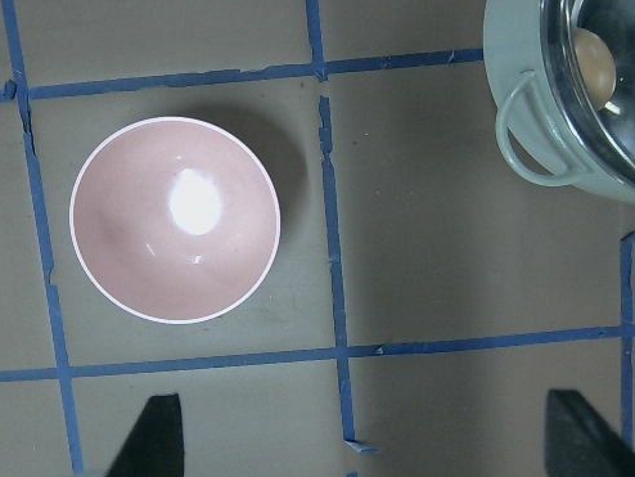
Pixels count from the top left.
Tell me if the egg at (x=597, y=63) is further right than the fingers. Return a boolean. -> true
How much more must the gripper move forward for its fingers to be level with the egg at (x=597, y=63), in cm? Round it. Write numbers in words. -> twenty-four centimetres
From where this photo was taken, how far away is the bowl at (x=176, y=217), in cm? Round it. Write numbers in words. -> forty-eight centimetres
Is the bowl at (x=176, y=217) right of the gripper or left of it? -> left
